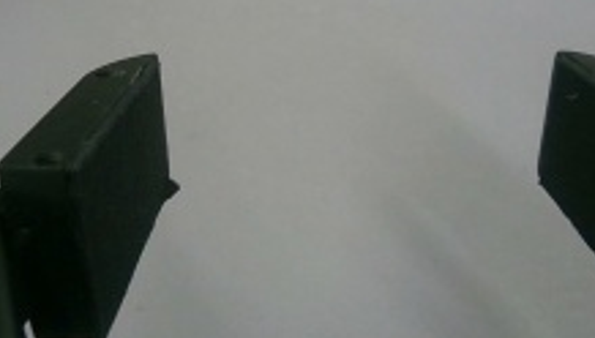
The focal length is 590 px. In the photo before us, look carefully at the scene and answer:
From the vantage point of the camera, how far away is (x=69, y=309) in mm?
78

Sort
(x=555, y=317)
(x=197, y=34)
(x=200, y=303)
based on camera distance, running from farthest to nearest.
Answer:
(x=197, y=34), (x=200, y=303), (x=555, y=317)

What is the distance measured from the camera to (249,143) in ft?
0.665

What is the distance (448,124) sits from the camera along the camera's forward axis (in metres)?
0.181

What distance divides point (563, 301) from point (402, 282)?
4.0 centimetres

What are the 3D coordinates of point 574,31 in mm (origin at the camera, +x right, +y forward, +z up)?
(88, 182, 44)

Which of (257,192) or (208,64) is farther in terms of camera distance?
(208,64)

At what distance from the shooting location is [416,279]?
16.3 cm

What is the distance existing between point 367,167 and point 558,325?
0.223 ft

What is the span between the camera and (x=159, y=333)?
7.12 inches

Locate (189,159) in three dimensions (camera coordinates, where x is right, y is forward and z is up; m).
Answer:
(-0.037, 0.208, 0.004)

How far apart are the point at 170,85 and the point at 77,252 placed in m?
0.161

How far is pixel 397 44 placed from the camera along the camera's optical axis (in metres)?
0.201

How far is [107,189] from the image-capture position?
0.080 m

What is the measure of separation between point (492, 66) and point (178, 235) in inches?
4.49

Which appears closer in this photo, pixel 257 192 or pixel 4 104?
pixel 257 192

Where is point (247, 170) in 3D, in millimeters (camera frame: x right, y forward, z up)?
(-16, 198, 0)

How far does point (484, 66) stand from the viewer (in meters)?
0.186

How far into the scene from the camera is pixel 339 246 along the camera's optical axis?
0.174 meters

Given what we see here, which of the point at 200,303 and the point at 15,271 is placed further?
the point at 200,303

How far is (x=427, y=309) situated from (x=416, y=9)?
105mm

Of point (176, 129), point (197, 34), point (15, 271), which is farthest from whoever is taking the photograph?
point (197, 34)

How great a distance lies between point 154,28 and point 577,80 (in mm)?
191
